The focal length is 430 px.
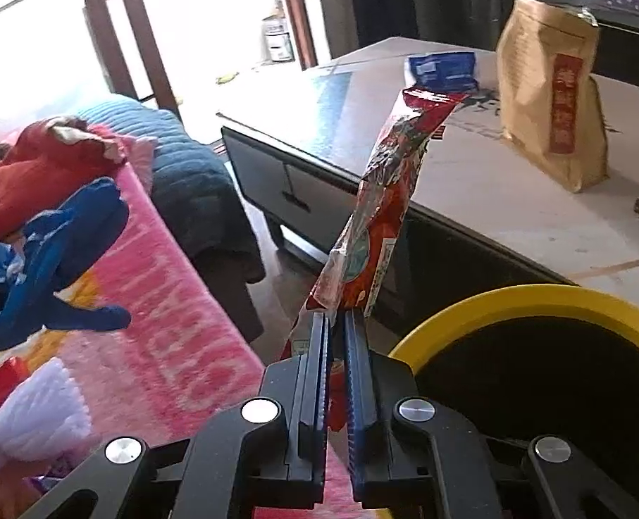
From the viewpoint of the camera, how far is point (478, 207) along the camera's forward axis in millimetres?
562

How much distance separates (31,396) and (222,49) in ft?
9.34

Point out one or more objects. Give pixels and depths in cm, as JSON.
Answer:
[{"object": "red snack wrapper", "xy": [387, 199], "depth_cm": 12.2}, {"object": "pink cartoon blanket", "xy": [176, 320], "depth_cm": 32.2}]

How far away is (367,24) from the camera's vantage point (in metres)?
1.68

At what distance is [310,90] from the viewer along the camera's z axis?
104.0 cm

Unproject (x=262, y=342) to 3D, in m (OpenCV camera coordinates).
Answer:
(-0.136, 0.199, 1.023)

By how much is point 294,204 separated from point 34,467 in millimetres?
789

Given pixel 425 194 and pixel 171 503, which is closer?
pixel 171 503

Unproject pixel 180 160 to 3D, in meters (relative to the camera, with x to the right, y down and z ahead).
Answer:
(-0.266, -0.185, 0.786)

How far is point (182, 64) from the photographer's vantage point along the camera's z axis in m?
2.32

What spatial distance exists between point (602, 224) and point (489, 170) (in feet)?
0.65

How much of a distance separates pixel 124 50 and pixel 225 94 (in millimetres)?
1117

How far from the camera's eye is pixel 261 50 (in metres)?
2.81

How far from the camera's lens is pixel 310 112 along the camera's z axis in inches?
36.51

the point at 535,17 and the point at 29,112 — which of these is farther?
the point at 29,112

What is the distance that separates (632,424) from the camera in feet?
0.95

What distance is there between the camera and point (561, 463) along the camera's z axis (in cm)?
6.3

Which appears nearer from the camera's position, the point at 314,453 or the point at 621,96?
the point at 314,453
